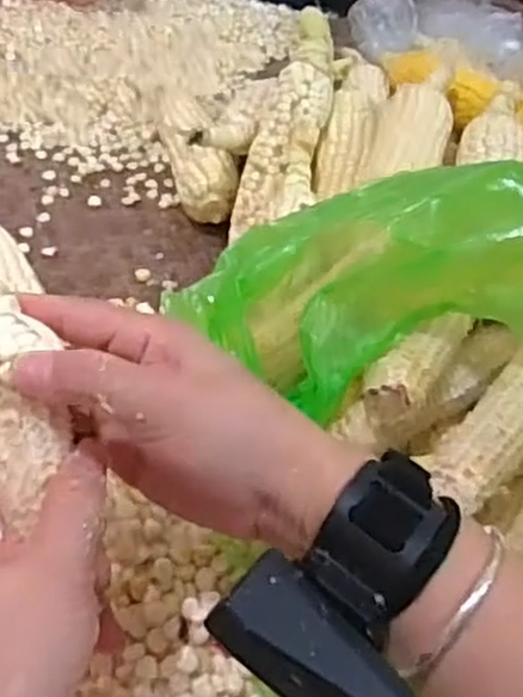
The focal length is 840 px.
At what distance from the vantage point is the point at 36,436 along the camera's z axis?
0.331m

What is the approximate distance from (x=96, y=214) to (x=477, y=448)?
1.398ft

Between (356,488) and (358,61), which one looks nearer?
(356,488)

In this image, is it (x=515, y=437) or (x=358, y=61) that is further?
(x=358, y=61)

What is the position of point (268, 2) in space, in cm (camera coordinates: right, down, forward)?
(0.8, -40.5, 95.4)

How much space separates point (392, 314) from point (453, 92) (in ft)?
1.148

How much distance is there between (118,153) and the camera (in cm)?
74.9

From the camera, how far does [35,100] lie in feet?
2.644

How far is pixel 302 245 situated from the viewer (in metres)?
0.430

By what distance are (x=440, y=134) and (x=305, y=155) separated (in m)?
0.105

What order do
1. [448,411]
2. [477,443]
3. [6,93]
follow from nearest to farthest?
1. [477,443]
2. [448,411]
3. [6,93]

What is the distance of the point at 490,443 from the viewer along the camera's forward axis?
379mm

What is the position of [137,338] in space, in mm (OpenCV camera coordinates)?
(-50, -4, 346)

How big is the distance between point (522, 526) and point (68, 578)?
0.215 meters

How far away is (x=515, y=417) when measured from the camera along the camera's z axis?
1.268 feet

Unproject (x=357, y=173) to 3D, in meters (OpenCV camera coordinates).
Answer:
(0.072, -0.130, 0.617)

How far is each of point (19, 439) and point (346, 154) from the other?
387 mm

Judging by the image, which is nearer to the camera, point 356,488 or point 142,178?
point 356,488

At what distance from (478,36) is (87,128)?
370mm

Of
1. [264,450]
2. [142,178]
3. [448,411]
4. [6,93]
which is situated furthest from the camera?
[6,93]

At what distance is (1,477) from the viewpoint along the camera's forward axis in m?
0.331

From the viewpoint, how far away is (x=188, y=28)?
87.9cm

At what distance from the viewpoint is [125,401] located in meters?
0.311
